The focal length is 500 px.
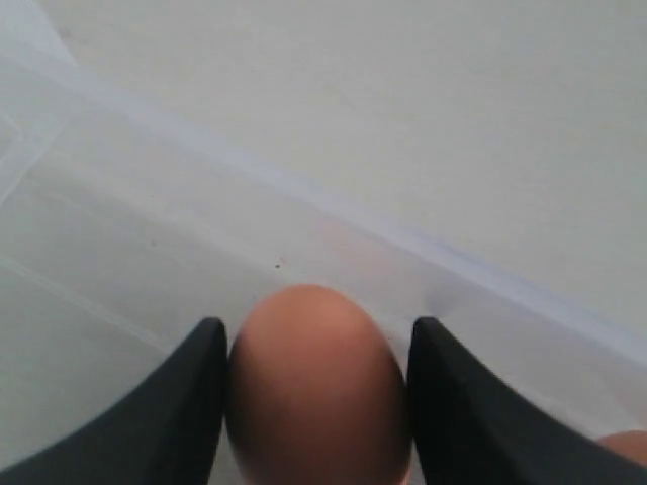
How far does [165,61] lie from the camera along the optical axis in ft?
0.623

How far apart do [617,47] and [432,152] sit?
9.0cm

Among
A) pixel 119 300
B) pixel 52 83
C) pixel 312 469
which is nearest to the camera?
pixel 312 469

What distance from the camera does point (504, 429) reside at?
0.241 feet

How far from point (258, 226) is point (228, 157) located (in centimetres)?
2.9

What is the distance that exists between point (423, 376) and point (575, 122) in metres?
0.128

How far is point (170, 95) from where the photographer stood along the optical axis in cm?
18.5

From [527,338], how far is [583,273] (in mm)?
30

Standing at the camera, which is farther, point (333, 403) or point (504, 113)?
point (504, 113)

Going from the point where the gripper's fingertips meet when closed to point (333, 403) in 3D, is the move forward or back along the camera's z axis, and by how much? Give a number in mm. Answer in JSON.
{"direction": "back", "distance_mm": 23}

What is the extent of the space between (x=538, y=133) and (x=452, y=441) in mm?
131

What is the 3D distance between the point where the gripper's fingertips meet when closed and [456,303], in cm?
6.0

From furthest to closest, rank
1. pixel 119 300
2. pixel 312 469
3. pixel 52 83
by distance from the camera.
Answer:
1. pixel 52 83
2. pixel 119 300
3. pixel 312 469

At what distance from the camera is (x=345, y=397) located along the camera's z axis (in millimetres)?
98

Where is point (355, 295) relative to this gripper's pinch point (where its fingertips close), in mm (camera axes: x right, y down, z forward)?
(11, -8, 40)

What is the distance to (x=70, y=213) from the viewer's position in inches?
6.58

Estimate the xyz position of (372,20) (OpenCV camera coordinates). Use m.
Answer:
(0.020, -0.080, 0.199)

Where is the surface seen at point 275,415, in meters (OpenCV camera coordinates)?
(-0.009, 0.038, 0.098)

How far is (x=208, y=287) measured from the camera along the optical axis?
0.524ft

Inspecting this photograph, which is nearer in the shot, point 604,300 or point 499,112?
point 604,300

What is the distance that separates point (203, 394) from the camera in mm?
98

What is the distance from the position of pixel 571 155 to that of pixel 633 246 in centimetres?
3.7

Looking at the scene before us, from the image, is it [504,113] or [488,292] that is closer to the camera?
[488,292]

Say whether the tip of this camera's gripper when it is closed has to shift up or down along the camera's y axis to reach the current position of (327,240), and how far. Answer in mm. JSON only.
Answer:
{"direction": "up", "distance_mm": 25}

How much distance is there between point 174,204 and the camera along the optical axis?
6.68 inches

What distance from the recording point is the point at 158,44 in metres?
0.192

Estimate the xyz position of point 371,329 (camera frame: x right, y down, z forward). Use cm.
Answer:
(1.1, 2.4, 11.1)
